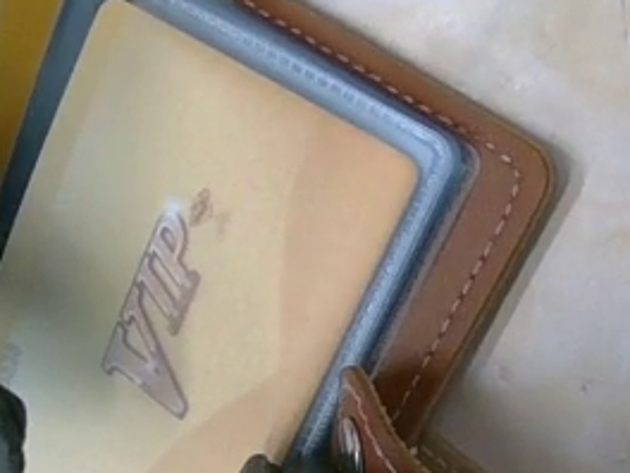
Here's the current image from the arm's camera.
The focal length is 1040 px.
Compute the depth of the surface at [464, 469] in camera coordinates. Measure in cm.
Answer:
14
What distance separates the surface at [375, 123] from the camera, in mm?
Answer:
139
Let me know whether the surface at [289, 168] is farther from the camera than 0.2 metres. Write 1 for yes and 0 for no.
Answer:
0
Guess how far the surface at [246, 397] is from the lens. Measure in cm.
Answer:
15
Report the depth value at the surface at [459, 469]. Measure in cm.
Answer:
14
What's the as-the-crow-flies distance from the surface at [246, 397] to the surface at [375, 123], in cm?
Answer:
4
